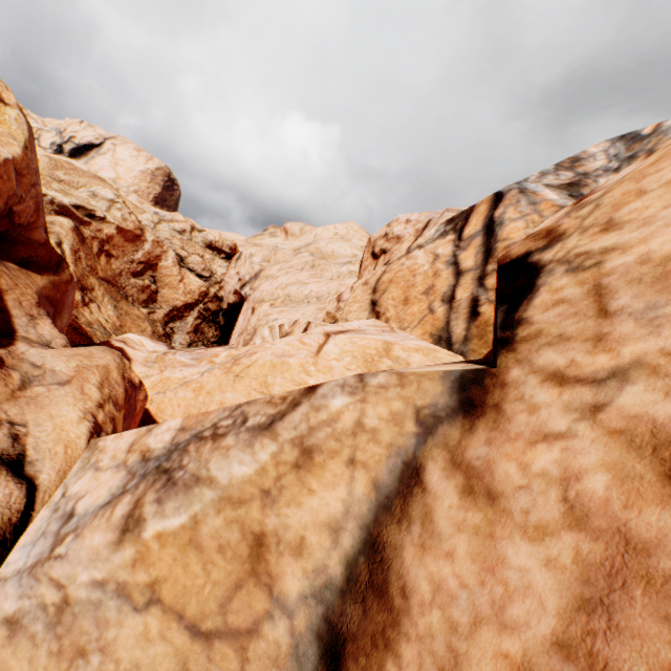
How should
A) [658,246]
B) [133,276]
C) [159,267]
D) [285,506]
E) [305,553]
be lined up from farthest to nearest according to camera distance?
[159,267] > [133,276] > [285,506] > [305,553] > [658,246]

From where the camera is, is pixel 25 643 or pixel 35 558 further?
pixel 35 558

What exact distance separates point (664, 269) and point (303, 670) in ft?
15.4

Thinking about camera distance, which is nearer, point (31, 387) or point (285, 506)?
point (285, 506)

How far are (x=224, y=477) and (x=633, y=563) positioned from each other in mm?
3725

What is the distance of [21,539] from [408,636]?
5293mm

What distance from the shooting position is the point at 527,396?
2.98 m

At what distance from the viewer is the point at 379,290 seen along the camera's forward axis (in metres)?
14.8

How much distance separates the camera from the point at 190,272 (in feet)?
88.8

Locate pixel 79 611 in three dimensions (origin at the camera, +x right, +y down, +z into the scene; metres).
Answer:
(-2.84, 3.06, 3.72)

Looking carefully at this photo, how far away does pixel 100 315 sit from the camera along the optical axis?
19562 mm

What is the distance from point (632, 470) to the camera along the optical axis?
201cm

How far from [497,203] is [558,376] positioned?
1035 cm

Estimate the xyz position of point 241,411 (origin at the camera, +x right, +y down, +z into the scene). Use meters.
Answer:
(-1.34, 1.08, 4.78)

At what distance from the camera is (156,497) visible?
13.4 feet

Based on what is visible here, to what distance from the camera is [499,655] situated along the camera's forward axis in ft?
6.40

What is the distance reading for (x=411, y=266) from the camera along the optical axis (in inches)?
545

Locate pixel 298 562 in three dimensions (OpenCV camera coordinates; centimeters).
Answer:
(-39, 238, 351)

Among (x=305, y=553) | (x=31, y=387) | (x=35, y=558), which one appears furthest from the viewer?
(x=31, y=387)

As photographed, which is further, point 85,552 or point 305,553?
point 85,552

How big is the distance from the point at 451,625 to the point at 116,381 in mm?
8012

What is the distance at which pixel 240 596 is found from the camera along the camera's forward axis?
11.6ft

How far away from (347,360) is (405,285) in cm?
466
